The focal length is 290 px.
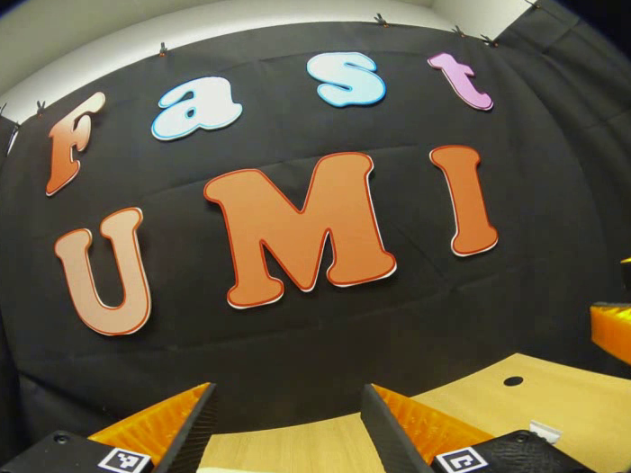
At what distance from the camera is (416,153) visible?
0.56 meters

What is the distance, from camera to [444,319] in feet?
1.77

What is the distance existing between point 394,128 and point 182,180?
1.481ft

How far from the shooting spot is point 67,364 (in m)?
0.46

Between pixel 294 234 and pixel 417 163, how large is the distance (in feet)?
1.01

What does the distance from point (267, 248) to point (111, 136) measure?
0.49 m

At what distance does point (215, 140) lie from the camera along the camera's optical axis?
20.86 inches

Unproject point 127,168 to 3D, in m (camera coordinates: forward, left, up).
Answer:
(0.512, 0.397, 0.182)

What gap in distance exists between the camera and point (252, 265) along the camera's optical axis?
0.51 meters

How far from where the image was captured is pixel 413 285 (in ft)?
1.77

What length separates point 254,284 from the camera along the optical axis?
19.90 inches

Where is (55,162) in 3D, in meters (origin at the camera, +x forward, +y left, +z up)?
(0.497, 0.660, 0.255)

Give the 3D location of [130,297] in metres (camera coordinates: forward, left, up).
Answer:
(0.489, 0.379, -0.132)

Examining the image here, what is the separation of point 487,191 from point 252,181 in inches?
20.28

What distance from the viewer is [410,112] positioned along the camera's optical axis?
57.0 centimetres

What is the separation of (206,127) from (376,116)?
35.3 centimetres

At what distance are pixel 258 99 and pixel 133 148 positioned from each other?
29.8 centimetres

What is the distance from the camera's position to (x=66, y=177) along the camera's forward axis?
1.633 feet
